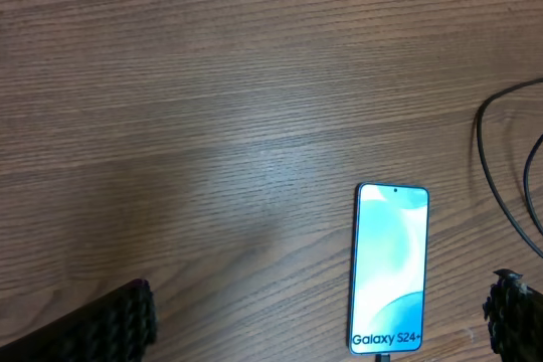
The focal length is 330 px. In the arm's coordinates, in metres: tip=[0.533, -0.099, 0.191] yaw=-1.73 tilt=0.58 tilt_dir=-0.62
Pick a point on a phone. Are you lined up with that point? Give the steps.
Phone: at (392, 206)
Spot straight below the gripper: (246, 233)
Offset right in the picture ≈ 0.135 m
Offset up in the picture ≈ 0.024 m
Picture right, in the arm's axes = (cos(yaw), sin(yaw)) = (cos(-1.73), sin(-1.73)) = (-0.159, -0.987)
Picture up, in the arm's axes = (-sin(yaw), cos(yaw)) = (0.987, -0.159)
Move = offset right × picture right + offset up × picture up = 0.135 × (-0.159, -0.987) + 0.024 × (0.987, -0.159) = (0.002, -0.137) m
Target = tip + move = (0.533, -0.099) + (0.002, -0.137) = (0.535, -0.236) m
Length of the move = √(0.002² + (-0.137)²) = 0.137 m
Lined up (within 0.02 m)? 0.137 ≥ 0.02, so no
